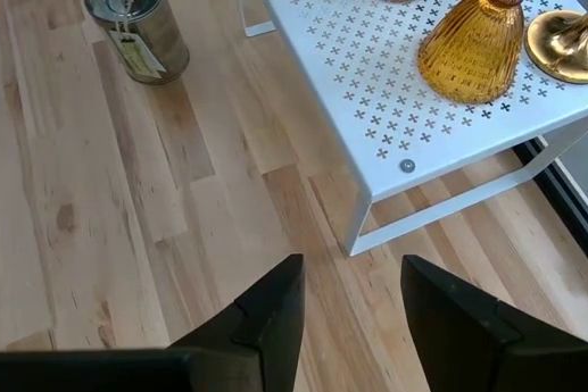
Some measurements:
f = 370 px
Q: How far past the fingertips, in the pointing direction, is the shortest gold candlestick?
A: Approximately 18.4 centimeters
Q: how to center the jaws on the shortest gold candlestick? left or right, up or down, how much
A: Right 16.3 centimeters / up 6.8 centimeters
